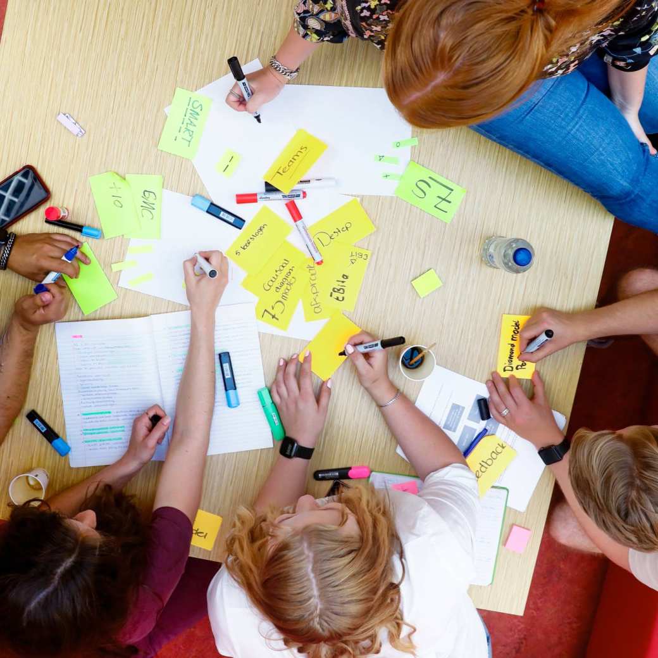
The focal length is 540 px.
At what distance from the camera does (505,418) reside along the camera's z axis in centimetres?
114

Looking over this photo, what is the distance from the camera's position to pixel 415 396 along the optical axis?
116 centimetres

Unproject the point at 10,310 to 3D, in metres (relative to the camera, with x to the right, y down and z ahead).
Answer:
(-0.70, -0.04, 1.20)

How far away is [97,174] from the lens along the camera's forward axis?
115 cm

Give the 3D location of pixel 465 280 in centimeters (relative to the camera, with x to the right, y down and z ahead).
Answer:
(29, -10, 114)

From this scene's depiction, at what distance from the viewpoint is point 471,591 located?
116 centimetres

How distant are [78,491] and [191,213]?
64 cm

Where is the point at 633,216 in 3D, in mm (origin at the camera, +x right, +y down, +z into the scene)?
(676, -249, 1206)

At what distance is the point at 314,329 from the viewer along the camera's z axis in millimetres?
1156

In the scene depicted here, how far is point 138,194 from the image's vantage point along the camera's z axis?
114 centimetres

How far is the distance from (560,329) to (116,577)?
97cm

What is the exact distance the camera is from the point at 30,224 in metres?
1.17

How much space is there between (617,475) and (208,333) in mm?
854

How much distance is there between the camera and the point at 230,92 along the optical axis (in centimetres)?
111

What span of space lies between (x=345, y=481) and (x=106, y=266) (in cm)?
69

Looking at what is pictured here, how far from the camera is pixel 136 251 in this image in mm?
1152

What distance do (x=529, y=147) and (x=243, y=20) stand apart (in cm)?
65

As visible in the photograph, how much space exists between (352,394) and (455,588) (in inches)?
16.6
